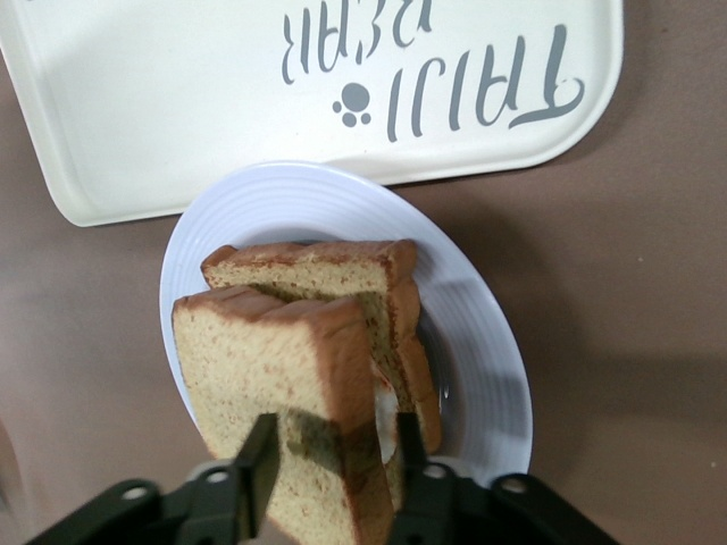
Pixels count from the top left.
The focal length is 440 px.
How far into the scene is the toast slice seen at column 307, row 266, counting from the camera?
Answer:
About 18.6 cm
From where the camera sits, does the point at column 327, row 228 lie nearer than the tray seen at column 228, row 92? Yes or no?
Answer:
Yes
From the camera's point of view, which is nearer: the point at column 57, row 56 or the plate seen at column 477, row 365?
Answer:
The plate seen at column 477, row 365
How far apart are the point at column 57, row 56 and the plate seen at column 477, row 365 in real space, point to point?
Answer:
About 34.0 cm
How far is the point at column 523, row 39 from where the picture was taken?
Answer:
About 16.0 cm
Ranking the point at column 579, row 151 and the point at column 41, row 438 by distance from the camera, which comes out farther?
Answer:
The point at column 41, row 438
